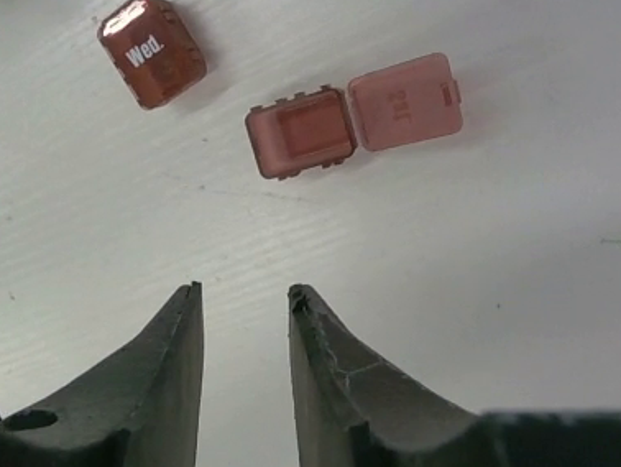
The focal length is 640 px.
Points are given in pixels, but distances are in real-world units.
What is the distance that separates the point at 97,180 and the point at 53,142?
1.06 inches

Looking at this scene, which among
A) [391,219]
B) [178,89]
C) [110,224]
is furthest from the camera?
[110,224]

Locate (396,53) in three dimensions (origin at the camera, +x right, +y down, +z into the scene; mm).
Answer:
(33, -69, 250)

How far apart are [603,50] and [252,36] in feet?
0.430

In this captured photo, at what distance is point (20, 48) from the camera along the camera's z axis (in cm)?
27.3

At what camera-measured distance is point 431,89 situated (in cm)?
22.0

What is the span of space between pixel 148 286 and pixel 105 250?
0.026 metres

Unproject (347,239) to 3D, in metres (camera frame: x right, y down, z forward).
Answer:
(0.015, 0.002, 0.272)

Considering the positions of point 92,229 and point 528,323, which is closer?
point 528,323

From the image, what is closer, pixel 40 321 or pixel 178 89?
pixel 178 89

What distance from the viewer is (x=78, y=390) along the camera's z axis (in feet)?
0.279

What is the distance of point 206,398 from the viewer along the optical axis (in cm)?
30.2

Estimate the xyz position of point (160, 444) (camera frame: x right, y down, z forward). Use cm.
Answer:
(-1.9, 2.6, 7.9)

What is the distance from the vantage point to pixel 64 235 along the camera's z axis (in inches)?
11.52

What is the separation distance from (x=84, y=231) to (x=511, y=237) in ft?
0.611

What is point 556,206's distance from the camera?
10.06 inches

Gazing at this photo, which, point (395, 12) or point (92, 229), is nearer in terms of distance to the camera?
point (395, 12)

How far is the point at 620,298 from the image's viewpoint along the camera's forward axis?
0.855ft

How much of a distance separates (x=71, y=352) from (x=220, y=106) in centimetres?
14.4

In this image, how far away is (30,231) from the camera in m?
0.295

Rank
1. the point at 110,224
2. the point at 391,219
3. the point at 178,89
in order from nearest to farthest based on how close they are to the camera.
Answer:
the point at 178,89
the point at 391,219
the point at 110,224

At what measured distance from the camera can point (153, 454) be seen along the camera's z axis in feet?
0.239

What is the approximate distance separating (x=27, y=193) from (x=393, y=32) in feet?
0.589
